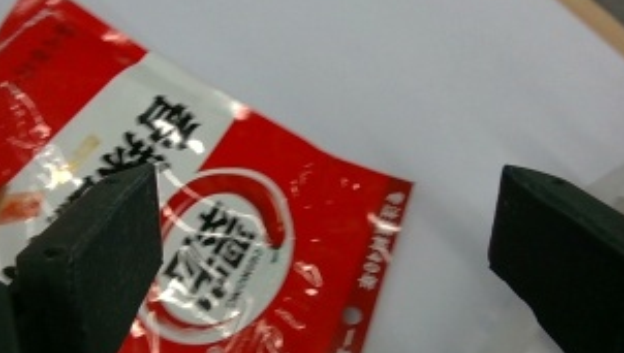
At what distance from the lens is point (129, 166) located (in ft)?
0.66

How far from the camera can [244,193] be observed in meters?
0.21

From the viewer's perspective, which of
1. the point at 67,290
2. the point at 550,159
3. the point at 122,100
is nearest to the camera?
the point at 67,290

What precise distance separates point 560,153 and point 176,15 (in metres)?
0.26

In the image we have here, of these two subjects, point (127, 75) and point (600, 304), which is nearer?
point (600, 304)

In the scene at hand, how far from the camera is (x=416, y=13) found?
1.072 ft

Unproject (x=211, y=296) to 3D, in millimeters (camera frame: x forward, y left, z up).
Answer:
(188, 42, -50)

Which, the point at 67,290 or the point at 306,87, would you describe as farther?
the point at 306,87

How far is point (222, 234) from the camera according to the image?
0.667 feet

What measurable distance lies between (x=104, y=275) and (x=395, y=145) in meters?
0.21

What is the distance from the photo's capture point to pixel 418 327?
0.22 metres

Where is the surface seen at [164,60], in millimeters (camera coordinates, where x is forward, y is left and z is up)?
(236, 80, 63)

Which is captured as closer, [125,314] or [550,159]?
[125,314]

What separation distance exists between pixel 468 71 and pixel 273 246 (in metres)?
0.20

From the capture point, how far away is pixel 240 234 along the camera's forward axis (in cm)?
20.6

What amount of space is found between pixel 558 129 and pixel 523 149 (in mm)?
43

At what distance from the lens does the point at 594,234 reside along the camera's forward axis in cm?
7.6

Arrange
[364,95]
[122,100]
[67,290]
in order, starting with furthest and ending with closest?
[364,95], [122,100], [67,290]

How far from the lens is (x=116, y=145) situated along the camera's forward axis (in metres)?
0.20

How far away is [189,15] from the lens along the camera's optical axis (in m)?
0.26

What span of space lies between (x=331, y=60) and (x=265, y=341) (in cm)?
17.2

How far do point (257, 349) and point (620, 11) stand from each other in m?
1.96

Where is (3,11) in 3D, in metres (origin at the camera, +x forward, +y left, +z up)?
(0.222, 0.162, 0.087)
